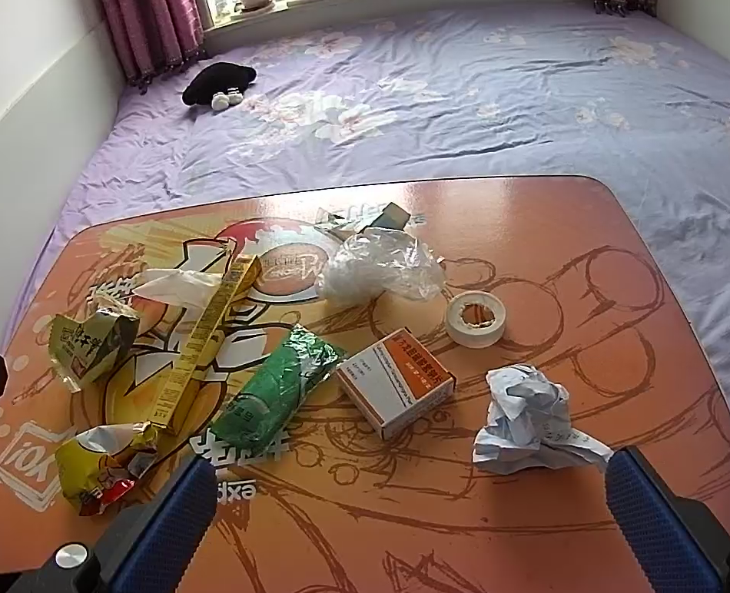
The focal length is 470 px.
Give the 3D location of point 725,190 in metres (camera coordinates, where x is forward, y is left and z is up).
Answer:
(0.739, -0.724, 0.231)

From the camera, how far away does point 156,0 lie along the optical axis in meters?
1.24

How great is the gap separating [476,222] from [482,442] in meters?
0.21

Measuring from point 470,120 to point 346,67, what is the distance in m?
0.51

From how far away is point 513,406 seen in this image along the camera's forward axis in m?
0.20

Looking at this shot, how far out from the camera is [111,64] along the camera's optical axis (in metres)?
1.31

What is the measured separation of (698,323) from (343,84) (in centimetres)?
107.0

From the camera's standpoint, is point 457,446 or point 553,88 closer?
point 457,446

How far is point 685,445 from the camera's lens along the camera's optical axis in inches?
8.52

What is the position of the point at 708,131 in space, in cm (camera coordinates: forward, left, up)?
(88.9, -83.0, 42.5)

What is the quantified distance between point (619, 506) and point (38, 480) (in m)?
0.34

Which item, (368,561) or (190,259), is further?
(190,259)

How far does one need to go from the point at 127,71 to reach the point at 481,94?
47.36 inches

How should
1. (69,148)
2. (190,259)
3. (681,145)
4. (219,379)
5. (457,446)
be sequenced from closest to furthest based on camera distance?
(457,446), (219,379), (190,259), (681,145), (69,148)

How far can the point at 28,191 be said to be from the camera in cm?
86.7

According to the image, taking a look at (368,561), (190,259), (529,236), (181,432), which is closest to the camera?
(368,561)

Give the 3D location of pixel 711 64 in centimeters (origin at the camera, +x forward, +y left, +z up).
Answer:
(113.0, -113.4, 81.1)

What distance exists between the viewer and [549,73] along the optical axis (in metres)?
1.16

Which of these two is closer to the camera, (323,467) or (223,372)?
(323,467)

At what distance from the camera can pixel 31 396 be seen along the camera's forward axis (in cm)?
30.5

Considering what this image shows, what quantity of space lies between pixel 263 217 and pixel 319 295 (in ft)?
0.46

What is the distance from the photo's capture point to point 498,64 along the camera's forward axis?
121.8 cm

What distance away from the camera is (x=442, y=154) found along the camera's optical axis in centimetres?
92.2
